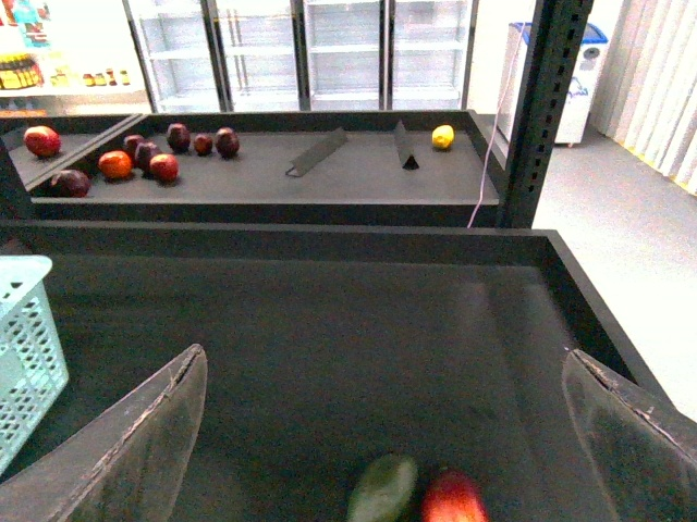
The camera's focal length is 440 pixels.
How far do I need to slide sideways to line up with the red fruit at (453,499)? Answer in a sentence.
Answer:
I'd say 93 mm right.
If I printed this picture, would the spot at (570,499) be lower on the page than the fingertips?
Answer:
Yes.
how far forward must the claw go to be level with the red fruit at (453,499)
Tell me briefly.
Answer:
172 mm.
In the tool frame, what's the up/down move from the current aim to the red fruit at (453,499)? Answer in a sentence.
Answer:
I'd say 335 mm down.
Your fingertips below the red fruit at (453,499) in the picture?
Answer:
No.
